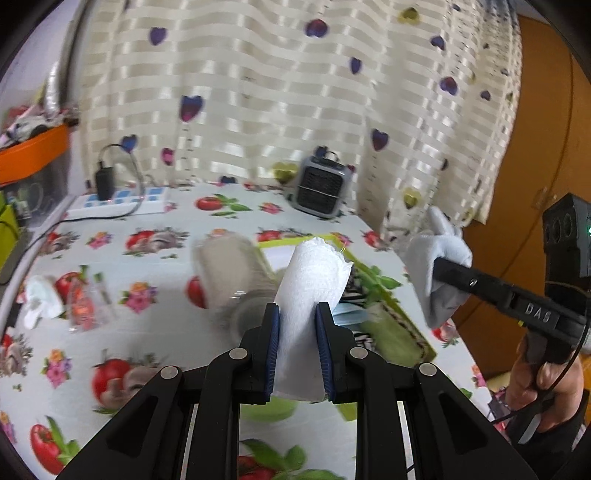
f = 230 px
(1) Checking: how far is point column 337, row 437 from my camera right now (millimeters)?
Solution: 178
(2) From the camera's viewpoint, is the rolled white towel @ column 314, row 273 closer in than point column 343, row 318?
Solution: yes
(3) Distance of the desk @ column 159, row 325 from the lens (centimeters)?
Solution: 23
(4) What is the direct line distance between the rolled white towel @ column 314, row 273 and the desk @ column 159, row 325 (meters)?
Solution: 0.22
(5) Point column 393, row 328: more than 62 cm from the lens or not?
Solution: no
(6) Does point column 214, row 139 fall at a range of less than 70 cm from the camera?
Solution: yes
